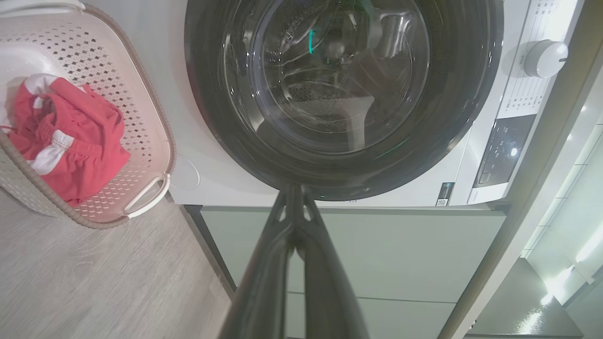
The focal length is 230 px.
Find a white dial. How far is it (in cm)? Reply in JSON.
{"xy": [545, 57], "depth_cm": 33.3}
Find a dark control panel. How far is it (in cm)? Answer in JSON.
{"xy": [504, 150], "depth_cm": 44.7}
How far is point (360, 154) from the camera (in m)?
0.462
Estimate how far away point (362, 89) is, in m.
0.424
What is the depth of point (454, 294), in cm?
72.7
